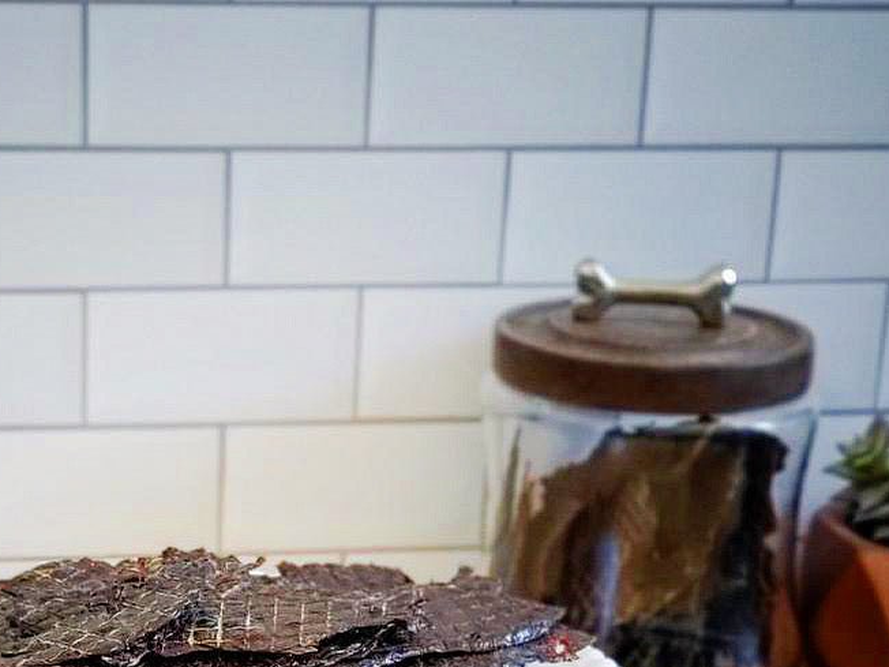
Which has more distance from the camera: the glass jar near (655, 480) or the dried meat treat near (92, 622)? Reply in plain English. I'd go with the glass jar.
Counting whichever dimension is longest, which is bigger, the metal bone-shaped handle or the wooden jar lid? Reply in plain English. The wooden jar lid is bigger in reality.
Measure the glass jar near (655, 480) to the dried meat treat near (92, 622), straight line. In feet, please. Roughly is fine. Reply in plain English. Around 1 ft, point to point.
